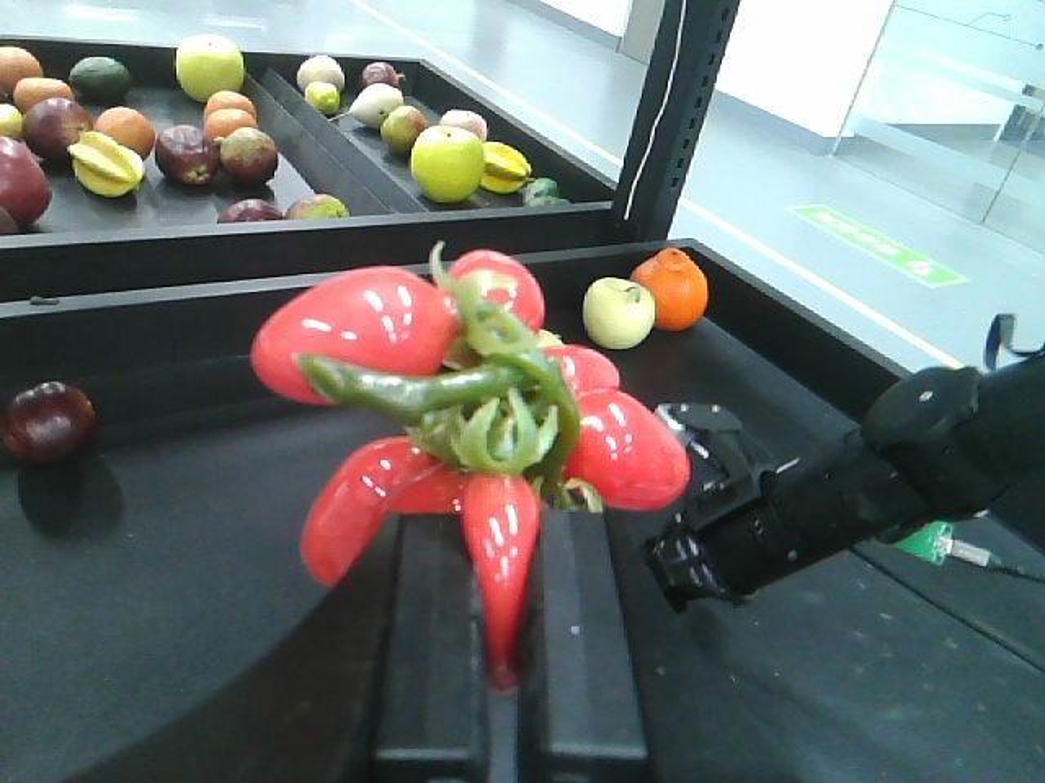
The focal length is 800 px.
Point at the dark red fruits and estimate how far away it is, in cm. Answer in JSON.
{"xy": [44, 420], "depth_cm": 58.1}
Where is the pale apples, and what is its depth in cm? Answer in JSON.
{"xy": [618, 312], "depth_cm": 86.6}
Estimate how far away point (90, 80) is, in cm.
123.9
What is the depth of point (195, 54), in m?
1.299
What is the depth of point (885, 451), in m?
0.433
